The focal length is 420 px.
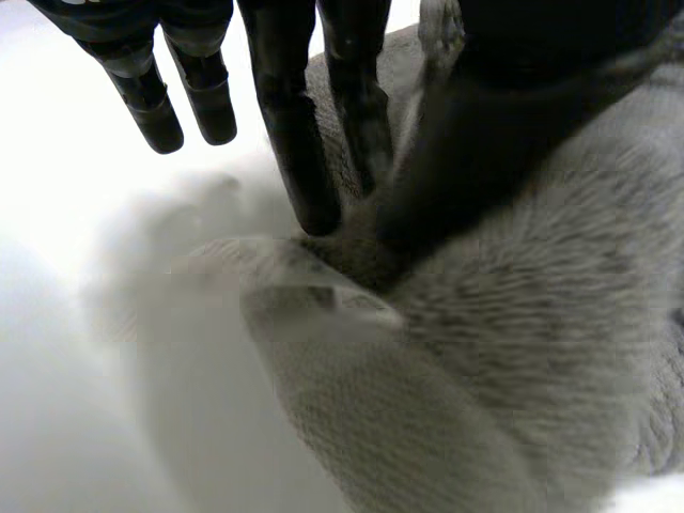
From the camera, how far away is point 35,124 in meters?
0.269

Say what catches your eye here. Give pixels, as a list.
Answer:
- towel (481, 364)

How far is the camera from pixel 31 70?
1.021ft

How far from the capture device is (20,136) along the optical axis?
261 millimetres
